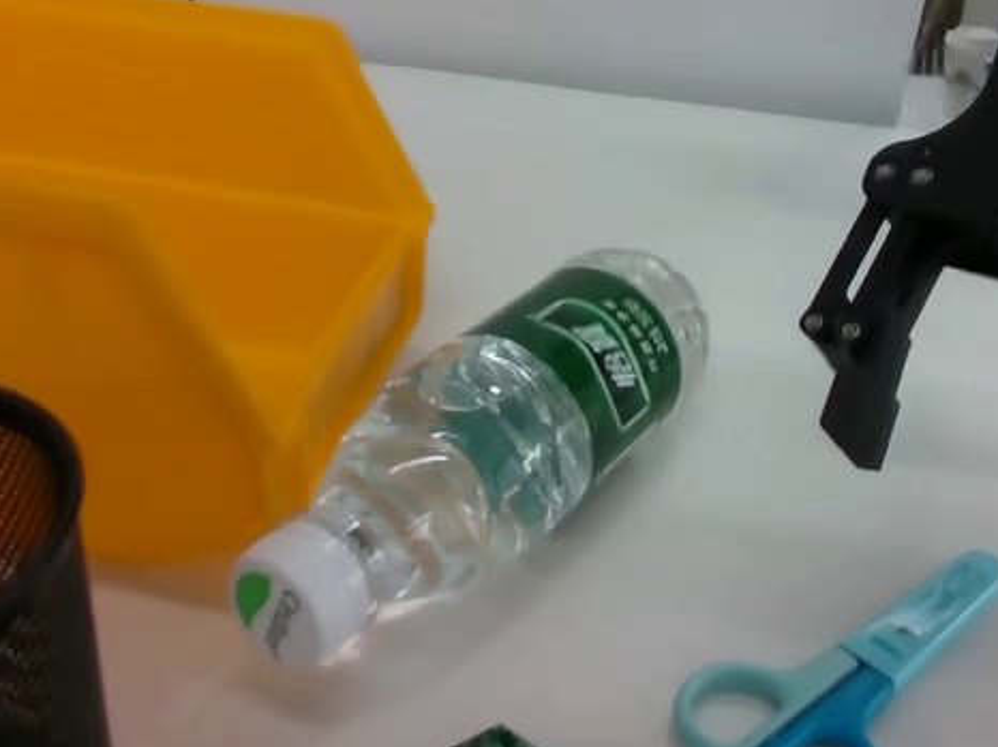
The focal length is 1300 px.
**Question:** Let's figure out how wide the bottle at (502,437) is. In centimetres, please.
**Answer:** 6.1 centimetres

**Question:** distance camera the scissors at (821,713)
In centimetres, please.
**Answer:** 32.4 centimetres

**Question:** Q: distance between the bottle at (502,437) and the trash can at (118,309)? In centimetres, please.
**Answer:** 10.2 centimetres

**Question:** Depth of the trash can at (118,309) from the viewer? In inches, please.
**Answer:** 12.1 inches

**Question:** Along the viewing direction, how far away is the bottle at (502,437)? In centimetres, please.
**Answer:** 34.6 centimetres

